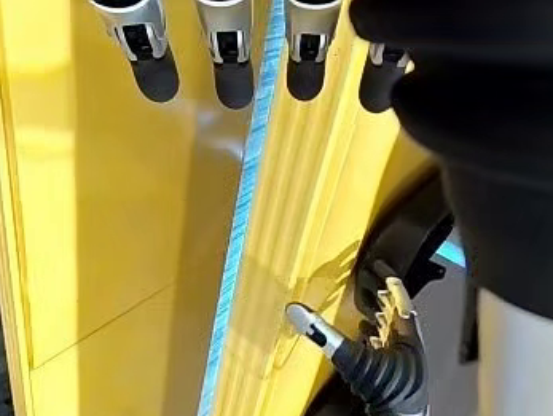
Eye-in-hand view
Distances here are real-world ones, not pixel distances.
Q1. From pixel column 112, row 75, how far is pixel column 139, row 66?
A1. 45.8 centimetres

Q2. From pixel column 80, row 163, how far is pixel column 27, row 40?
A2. 15.7 centimetres

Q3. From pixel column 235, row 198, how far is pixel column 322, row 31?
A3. 78.4 centimetres

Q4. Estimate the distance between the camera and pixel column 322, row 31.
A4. 14.5 centimetres

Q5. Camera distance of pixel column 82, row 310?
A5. 70.9 centimetres

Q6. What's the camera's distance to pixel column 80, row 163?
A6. 58.4 centimetres

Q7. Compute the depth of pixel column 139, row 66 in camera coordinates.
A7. 14.5 centimetres

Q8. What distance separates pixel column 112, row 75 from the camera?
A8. 56.6 centimetres

